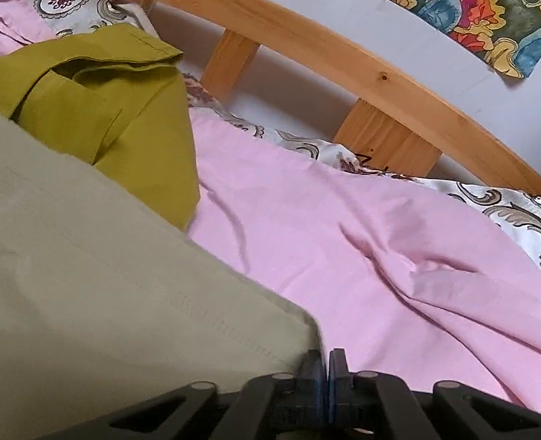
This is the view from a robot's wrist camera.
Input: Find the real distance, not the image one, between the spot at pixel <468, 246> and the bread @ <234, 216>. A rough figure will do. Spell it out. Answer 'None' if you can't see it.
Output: None
Input: Can you see the sheet? Answer yes or no.
Output: yes
Input: Estimate the distance that separates the spot at pixel <257, 165> and the spot at pixel <356, 325>. A rough figure will do. Spell it out.
Output: sixteen centimetres
Input: need distance the spot at pixel <465, 53> to the spot at pixel <349, 335>
A rough figure will do. Spell it out.
Output: forty-one centimetres
